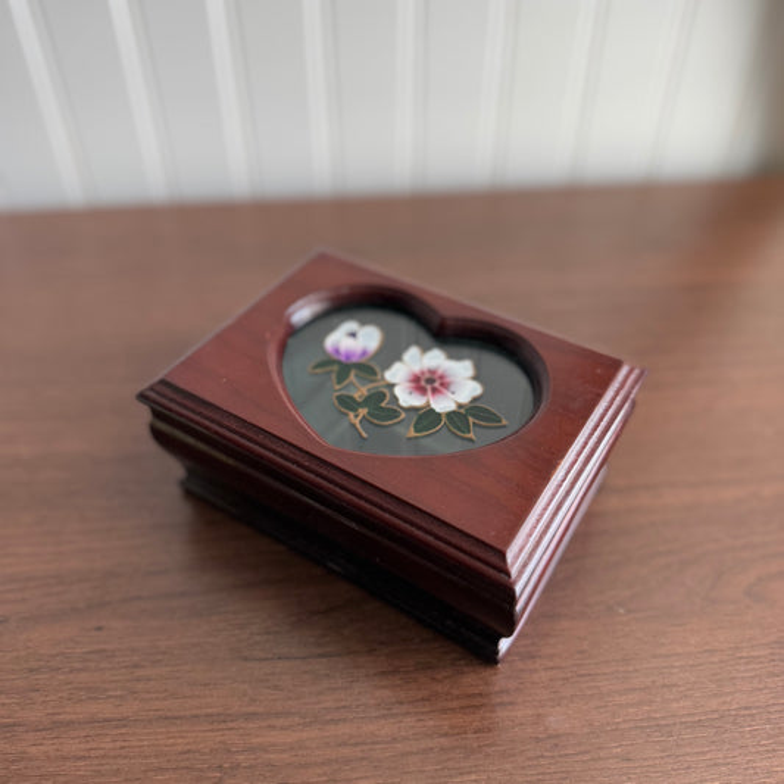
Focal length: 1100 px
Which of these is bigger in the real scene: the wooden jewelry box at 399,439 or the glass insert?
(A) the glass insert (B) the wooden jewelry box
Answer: (B) the wooden jewelry box
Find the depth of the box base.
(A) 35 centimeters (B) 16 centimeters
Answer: (A) 35 centimeters
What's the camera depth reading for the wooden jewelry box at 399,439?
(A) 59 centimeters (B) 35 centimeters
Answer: (B) 35 centimeters
